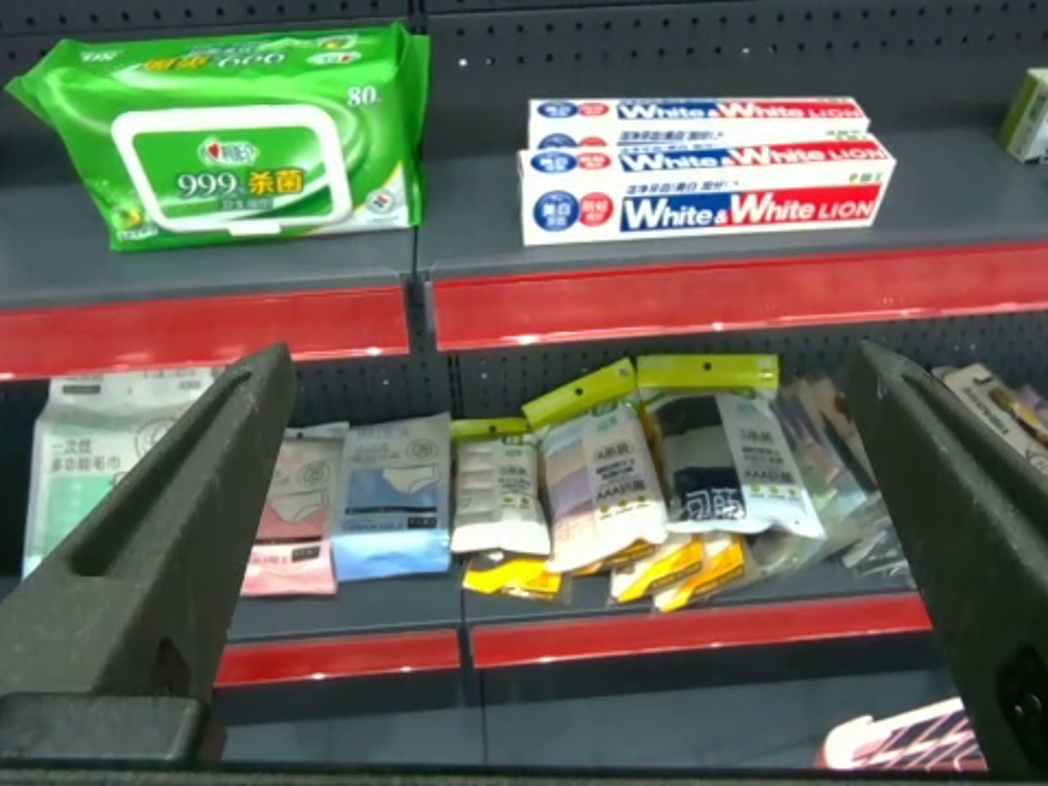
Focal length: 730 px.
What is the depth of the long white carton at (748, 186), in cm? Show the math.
Physical span ≈ 19.9 cm
Opposite edges: (523, 198), (889, 179)
Span in the image = √((889 - 523)² + (198 - 179)²) = 366 px
Distance = focal length × physical span / span in the image = 730 × 19.9 / 366 = 39.7 cm
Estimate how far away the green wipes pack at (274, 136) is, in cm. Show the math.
Physical span ≈ 18.0 cm
Opposite edges: (69, 146), (420, 130)
Span in the image = √((420 - 69)² + (146 - 130)²) = 351 px
Distance = focal length × physical span / span in the image = 730 × 18.0 / 351 = 37.4 cm
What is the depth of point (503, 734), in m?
0.943
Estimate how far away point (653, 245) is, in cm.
39.6
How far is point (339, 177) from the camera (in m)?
0.389
